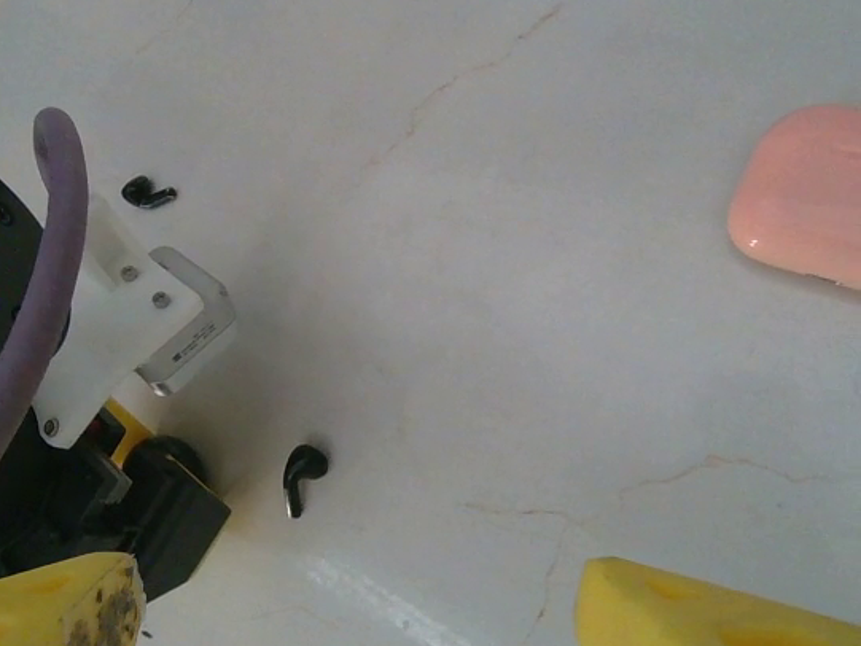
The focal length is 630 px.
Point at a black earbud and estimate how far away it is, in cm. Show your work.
Position in the image: (306, 460)
Opposite edges: (286, 499), (316, 449)
Span in the image = √((316 - 286)² + (499 - 449)²) = 58 px
Actual span ≈ 2.5 cm
Depth = focal length · actual span / span in the image = 630 · 2.5 / 58 = 27.2 cm
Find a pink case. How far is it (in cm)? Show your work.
Position in the image: (806, 194)
Opposite edges: (794, 112), (794, 271)
Span in the image = 271 - 112 = 159 px
Actual span ≈ 4.4 cm
Depth = focal length · actual span / span in the image = 630 · 4.4 / 159 = 17.4 cm
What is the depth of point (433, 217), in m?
0.24
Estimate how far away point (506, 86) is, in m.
0.23
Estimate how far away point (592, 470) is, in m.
0.21
